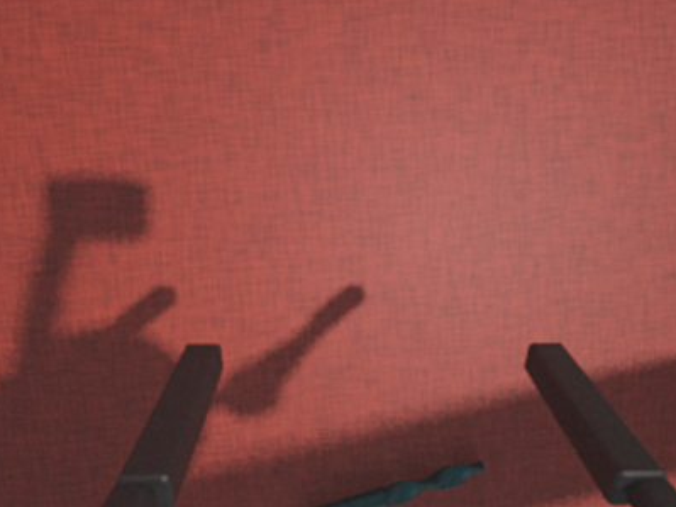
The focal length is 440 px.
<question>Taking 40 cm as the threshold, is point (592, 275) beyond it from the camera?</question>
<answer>Nope</answer>
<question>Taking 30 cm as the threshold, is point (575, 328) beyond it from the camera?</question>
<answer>Nope</answer>
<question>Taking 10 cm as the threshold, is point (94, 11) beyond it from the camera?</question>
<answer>Yep</answer>
